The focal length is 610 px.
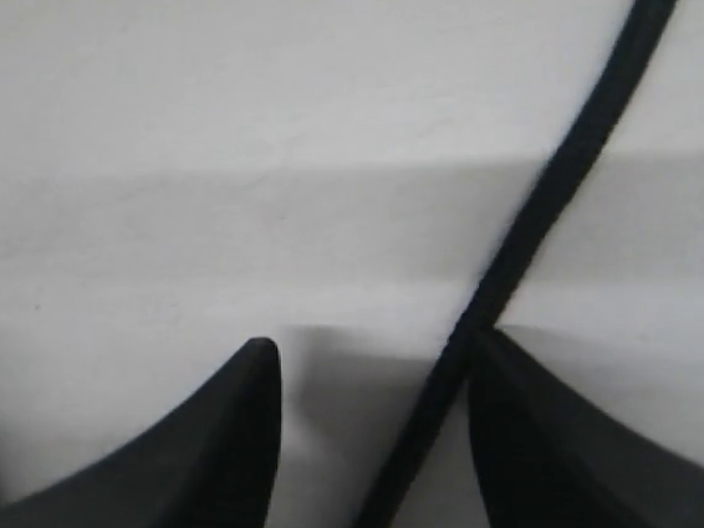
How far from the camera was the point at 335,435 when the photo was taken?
0.13 meters

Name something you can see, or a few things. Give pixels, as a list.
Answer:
- cord [542, 203]

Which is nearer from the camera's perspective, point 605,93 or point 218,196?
point 605,93

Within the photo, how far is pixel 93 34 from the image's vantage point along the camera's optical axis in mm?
139

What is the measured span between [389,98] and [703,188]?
58mm

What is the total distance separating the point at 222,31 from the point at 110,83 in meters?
0.03

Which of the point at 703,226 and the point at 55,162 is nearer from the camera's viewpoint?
the point at 703,226

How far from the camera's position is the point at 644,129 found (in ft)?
0.35

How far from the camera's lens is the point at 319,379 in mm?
128

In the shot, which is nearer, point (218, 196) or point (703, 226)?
point (703, 226)

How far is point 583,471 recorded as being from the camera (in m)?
0.07

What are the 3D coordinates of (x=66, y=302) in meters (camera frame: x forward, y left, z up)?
(0.144, 0.066, -0.009)

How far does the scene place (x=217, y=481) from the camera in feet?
0.25

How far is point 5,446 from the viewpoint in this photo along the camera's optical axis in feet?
0.49

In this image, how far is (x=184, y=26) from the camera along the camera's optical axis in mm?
133

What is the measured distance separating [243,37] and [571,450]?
102 millimetres

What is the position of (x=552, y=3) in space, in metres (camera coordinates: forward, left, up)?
(0.111, -0.037, 0.048)
